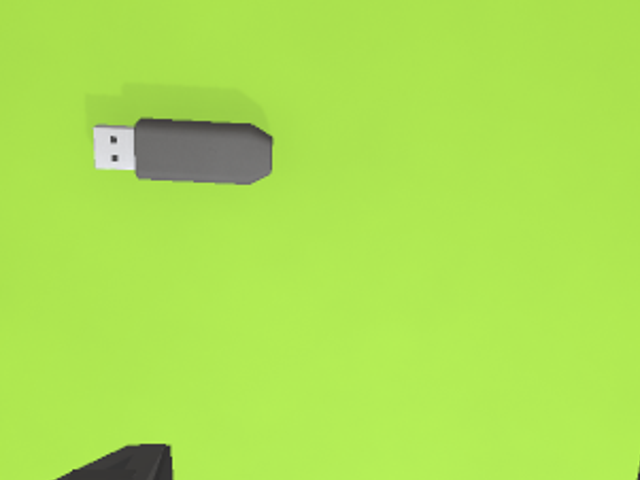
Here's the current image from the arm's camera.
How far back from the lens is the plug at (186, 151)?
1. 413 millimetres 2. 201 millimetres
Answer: 2
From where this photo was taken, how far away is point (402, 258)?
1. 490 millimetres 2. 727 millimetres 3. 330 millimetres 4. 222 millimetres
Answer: 4
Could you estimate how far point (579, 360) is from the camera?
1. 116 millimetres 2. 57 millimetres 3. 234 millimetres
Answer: 3
